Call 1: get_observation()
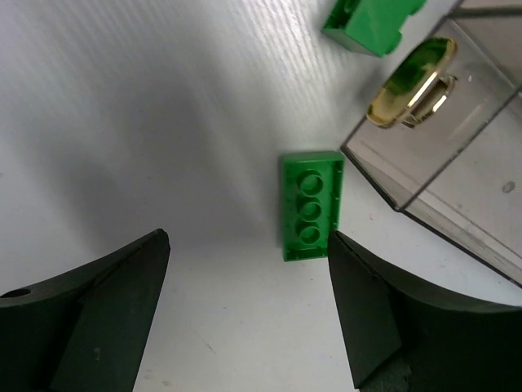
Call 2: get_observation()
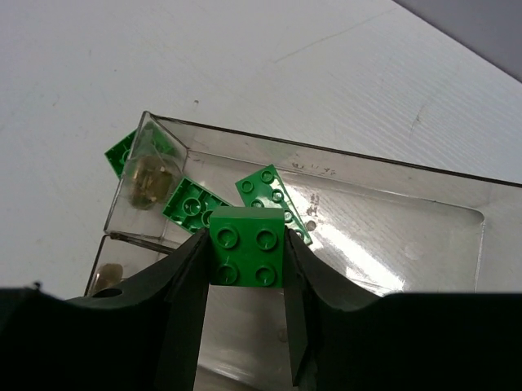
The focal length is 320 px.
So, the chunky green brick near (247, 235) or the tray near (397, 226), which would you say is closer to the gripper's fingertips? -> chunky green brick
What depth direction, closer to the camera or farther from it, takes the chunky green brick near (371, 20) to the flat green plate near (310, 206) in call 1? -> farther
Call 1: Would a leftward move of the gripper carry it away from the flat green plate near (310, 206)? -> Yes.
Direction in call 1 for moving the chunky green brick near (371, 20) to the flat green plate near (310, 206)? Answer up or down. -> down
